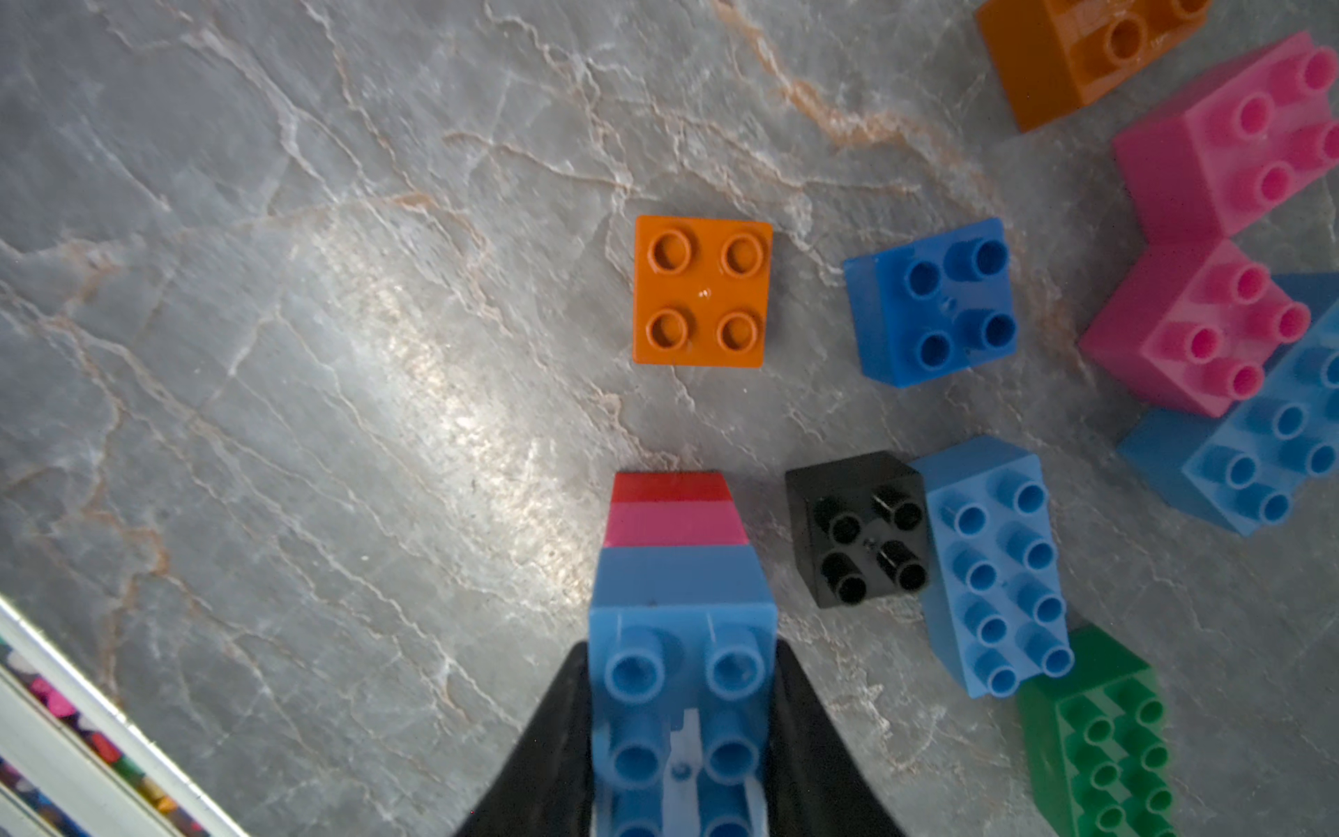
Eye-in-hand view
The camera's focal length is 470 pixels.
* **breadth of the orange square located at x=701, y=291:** 3.1 centimetres.
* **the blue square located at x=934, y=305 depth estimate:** 11.4 centimetres.
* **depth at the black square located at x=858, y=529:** 11.9 centimetres.
